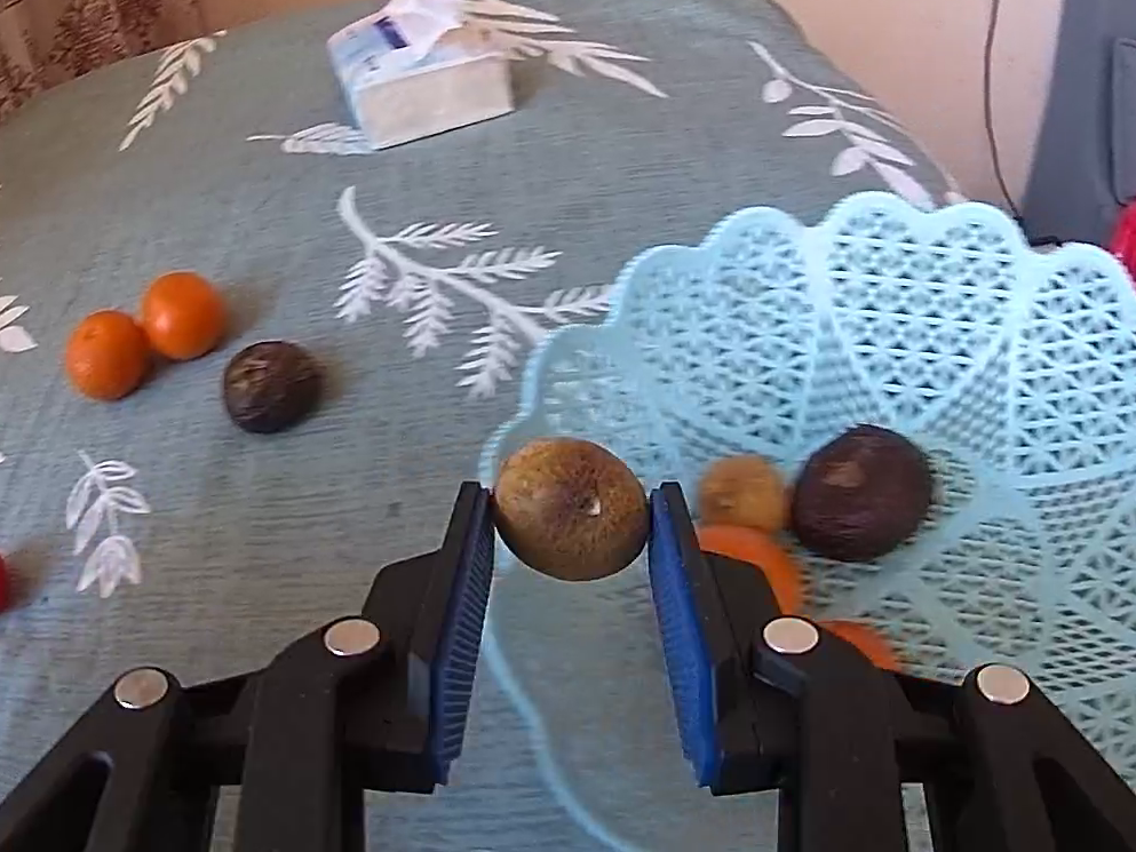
Prompt: How much jaw opening does the brown fruit at pixel x=570, y=510 require?
Response: 25mm

Prompt: Next: the blue basket at pixel x=1088, y=359 or the brown fruit at pixel x=570, y=510, which is closer to the camera?
Response: the brown fruit

